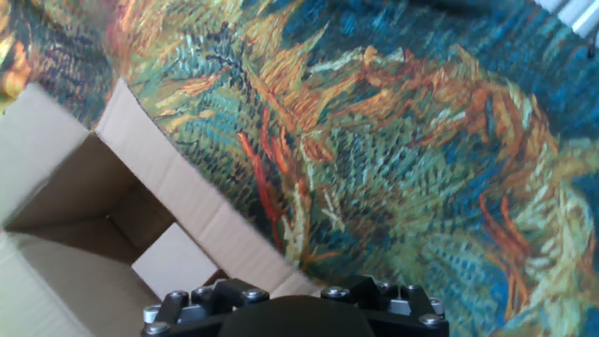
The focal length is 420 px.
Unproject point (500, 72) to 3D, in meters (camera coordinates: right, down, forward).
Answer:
(0.198, -0.092, 0.425)

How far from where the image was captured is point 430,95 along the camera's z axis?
1.413ft

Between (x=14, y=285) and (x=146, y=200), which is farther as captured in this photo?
(x=146, y=200)

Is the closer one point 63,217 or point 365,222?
point 63,217

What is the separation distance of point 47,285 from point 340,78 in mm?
318

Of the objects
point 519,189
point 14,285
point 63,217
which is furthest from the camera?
point 519,189

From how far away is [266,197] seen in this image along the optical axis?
17.53 inches

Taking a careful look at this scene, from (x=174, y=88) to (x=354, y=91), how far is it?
194 mm

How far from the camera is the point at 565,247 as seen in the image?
41.1 centimetres

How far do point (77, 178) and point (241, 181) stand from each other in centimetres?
15.6

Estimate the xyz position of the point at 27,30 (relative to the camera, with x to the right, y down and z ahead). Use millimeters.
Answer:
(-312, -152, 481)

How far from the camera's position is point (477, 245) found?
0.42 meters

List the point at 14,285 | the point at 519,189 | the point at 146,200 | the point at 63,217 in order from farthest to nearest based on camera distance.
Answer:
the point at 146,200, the point at 519,189, the point at 63,217, the point at 14,285

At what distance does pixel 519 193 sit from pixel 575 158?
62mm

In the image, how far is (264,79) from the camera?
45.1cm

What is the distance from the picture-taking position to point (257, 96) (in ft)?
1.48

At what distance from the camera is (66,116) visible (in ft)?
1.03

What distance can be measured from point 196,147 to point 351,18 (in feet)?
0.70

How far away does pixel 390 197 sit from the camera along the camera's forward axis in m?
0.43

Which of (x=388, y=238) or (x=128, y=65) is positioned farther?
(x=128, y=65)

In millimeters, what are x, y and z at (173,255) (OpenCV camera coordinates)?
(-117, 83, 387)

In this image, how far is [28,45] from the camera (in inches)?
18.93

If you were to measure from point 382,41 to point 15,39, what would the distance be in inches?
16.23
